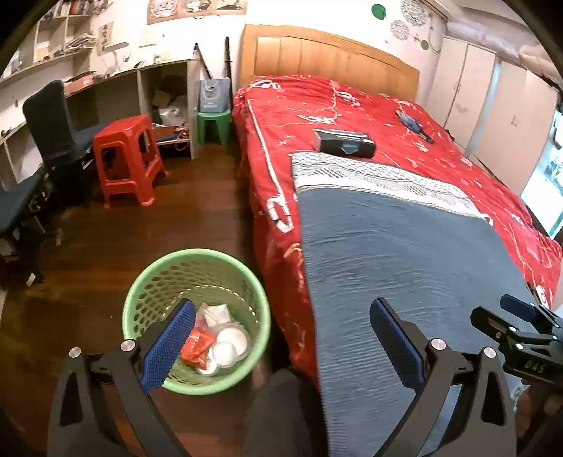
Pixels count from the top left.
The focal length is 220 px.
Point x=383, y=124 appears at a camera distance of 1094 mm.
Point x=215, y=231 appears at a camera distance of 1011 mm.
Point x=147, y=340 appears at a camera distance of 68 mm.
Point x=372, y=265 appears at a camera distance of 287 mm.
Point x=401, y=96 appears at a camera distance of 1612 mm.
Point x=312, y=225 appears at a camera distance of 355 mm.
